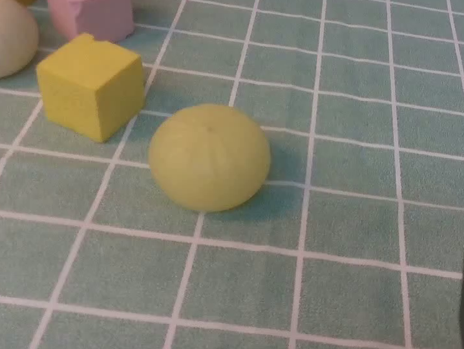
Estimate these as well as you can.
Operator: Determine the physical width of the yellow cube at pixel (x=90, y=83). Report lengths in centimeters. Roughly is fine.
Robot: ~5 cm.
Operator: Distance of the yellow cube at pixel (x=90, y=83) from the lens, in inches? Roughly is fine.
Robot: ~11 in.
